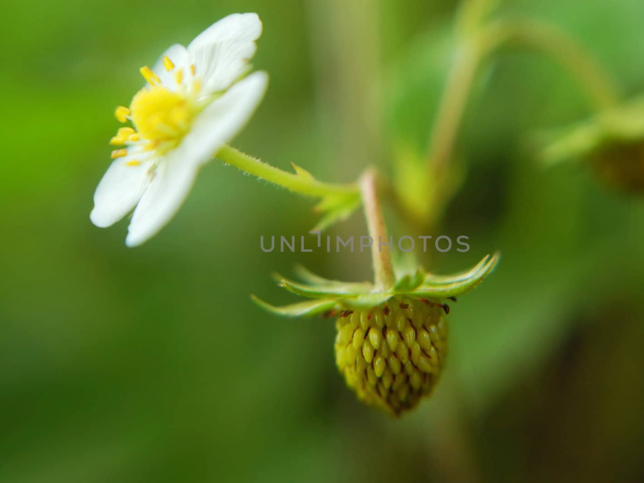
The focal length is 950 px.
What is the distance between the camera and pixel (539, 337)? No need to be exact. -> around 87 millimeters
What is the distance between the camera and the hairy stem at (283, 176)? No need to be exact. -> around 60 millimeters
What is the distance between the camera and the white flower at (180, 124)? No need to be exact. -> around 59 millimeters
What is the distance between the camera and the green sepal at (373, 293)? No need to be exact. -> around 58 millimeters
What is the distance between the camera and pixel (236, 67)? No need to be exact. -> around 57 millimeters
